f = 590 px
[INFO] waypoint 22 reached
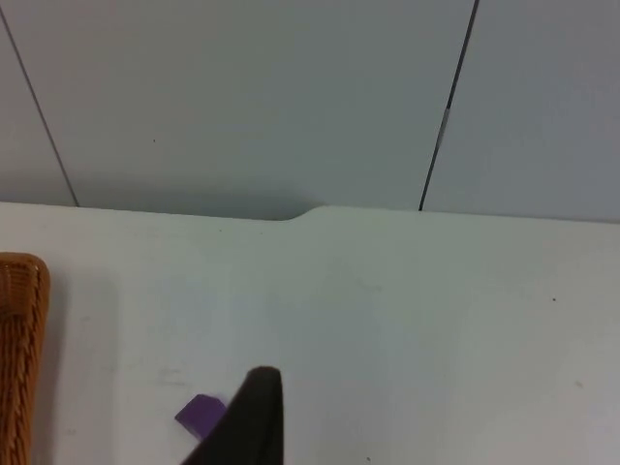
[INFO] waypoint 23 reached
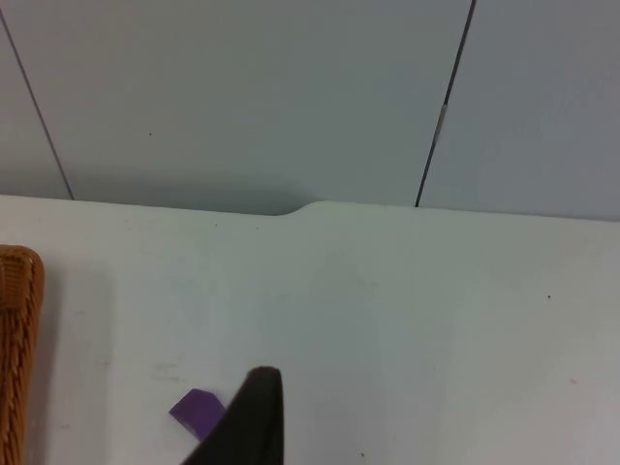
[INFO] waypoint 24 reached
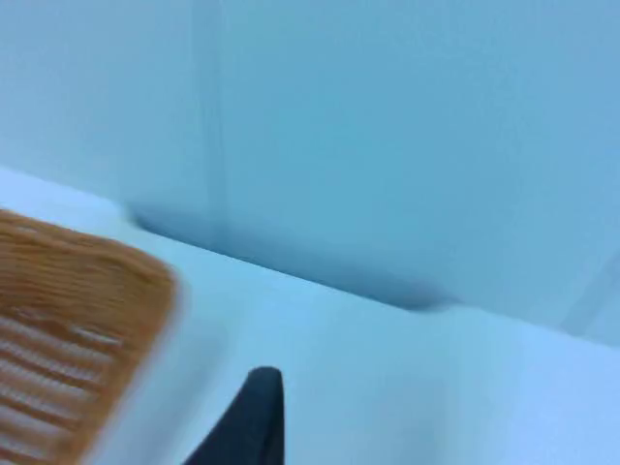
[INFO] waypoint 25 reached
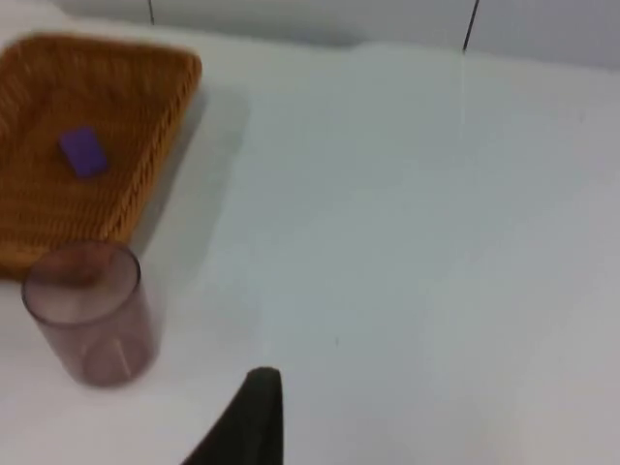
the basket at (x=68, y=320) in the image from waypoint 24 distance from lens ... 21.5 inches.
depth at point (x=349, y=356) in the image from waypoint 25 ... 17.3 inches.
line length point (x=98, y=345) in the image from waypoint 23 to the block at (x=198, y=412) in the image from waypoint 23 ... 5.0 inches.
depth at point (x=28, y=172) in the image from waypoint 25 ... 21.7 inches.
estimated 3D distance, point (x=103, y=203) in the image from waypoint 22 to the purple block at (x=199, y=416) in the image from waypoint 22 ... 12.5 inches.
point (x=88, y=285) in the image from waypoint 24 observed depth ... 20.4 inches.
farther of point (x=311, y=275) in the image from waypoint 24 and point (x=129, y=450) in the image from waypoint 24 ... Point (x=311, y=275) in the image from waypoint 24.
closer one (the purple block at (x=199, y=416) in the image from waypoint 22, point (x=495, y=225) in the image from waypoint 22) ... The purple block at (x=199, y=416) in the image from waypoint 22.
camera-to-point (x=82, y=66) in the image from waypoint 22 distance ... 21.6 inches.
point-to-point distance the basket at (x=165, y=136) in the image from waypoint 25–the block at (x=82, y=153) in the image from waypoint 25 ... 3.3 inches.
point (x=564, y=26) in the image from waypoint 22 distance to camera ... 19.2 inches.
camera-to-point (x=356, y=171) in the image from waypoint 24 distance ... 21.6 inches.
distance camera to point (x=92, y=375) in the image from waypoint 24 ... 20.9 inches.
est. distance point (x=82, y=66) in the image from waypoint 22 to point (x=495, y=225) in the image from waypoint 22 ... 18.1 inches.
